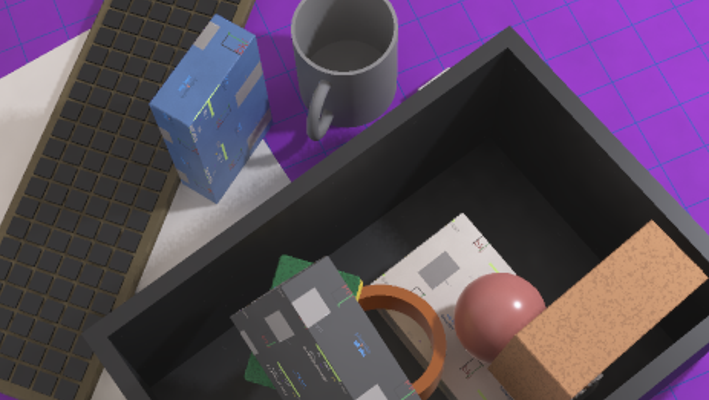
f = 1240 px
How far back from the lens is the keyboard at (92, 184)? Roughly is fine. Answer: 105 cm
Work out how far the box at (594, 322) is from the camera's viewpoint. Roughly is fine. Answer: 79 cm
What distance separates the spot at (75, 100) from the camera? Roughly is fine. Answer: 108 cm
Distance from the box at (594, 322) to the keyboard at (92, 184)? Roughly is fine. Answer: 46 cm
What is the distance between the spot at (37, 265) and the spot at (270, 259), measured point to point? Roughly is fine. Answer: 22 cm
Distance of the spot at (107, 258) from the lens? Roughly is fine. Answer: 102 cm
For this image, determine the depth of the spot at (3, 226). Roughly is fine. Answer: 104 cm
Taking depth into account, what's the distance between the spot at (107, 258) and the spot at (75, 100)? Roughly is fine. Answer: 15 cm
